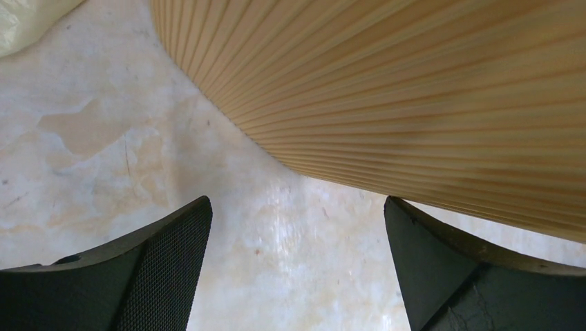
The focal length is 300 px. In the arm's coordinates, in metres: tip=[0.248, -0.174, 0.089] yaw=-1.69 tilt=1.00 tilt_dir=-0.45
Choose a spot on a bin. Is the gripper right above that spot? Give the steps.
Bin: at (414, 89)
Spot straight below the gripper: (251, 196)
Error right in the picture: about -0.002 m
Error up in the picture: about 0.037 m
Picture right, in the arm's axes = (cos(yaw), sin(yaw)) = (cos(-1.69), sin(-1.69)) = (-0.119, -0.993)
Picture up, in the arm's axes = (-sin(yaw), cos(yaw)) = (0.993, -0.119)
Move = error right * picture right + error up * picture up = -0.002 * (-0.119, -0.993) + 0.037 * (0.993, -0.119) = (0.037, -0.002) m
Goal = tip + move = (0.248, -0.174) + (0.037, -0.002) = (0.285, -0.176) m
Distance to move = sqrt(0.037^2 + (-0.002)^2) = 0.037 m
Lined up (within 0.02 m)? 0.037 >= 0.02, so no
